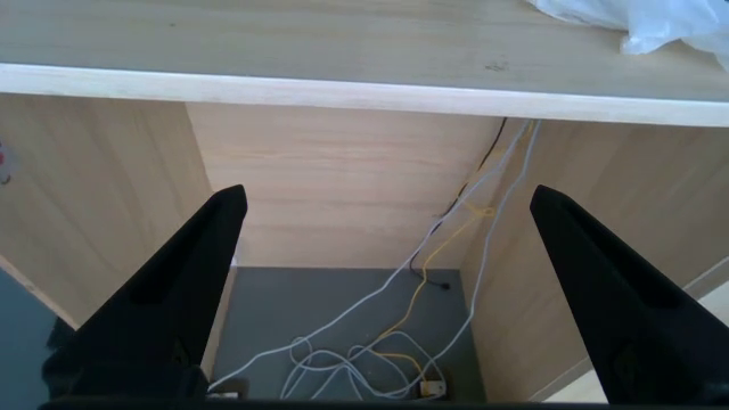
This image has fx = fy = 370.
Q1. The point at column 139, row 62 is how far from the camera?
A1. 7.7 in

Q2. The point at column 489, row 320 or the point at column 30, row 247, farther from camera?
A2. the point at column 489, row 320

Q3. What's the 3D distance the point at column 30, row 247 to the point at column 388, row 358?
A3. 34.8 in

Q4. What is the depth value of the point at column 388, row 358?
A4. 42.6 in

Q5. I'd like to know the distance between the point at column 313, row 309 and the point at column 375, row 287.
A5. 7.9 in

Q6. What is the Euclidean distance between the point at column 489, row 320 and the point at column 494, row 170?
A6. 16.3 in

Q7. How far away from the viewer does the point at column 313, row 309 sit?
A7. 45.5 in

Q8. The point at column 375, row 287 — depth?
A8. 47.3 in

